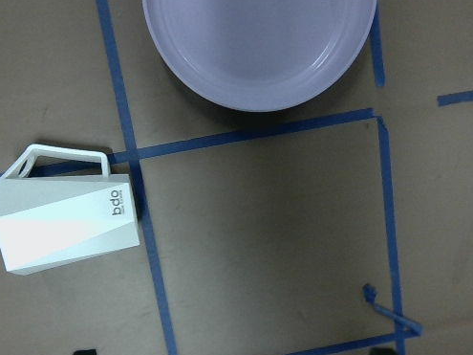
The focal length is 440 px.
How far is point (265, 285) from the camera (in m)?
0.447
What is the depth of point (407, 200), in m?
0.441
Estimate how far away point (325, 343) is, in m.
0.466
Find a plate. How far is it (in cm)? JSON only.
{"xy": [257, 35], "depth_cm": 39.1}
